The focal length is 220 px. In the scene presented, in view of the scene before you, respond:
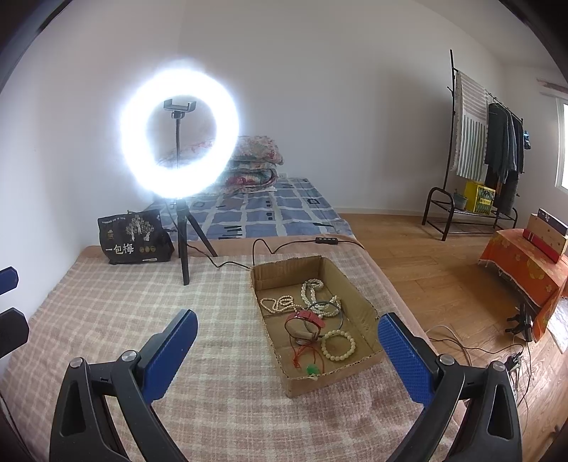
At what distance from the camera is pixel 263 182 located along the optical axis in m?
1.21

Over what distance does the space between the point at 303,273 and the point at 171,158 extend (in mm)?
1021

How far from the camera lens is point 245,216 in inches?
35.81

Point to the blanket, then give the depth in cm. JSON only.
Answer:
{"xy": [117, 320], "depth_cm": 34.5}

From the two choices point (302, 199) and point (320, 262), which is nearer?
point (320, 262)

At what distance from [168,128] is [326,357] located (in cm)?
162.7

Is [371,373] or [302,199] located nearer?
[371,373]

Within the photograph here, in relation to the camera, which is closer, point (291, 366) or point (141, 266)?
point (291, 366)

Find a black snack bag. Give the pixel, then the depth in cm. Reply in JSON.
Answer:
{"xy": [133, 242], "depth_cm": 51.2}

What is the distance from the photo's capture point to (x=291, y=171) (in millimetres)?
1647

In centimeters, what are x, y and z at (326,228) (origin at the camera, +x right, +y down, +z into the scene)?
(15.3, -6.9, 80.2)

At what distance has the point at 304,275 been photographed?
482 mm

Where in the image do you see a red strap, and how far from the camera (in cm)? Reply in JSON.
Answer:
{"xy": [311, 317], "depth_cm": 32.4}

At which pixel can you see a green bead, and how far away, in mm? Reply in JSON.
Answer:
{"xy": [311, 370], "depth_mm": 290}

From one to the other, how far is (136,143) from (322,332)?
0.55 m

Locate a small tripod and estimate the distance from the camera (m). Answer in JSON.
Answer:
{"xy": [183, 245], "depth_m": 0.480}

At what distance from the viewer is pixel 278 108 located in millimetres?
1395

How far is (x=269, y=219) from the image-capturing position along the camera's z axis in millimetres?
874

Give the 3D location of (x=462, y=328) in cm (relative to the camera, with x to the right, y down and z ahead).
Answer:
(79.7, 36.8, 69.0)

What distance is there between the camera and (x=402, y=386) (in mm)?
253

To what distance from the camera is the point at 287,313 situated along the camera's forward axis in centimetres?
40.1

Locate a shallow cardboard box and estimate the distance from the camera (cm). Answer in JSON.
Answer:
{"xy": [275, 275], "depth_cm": 46.2}

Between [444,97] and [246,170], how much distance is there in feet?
6.70
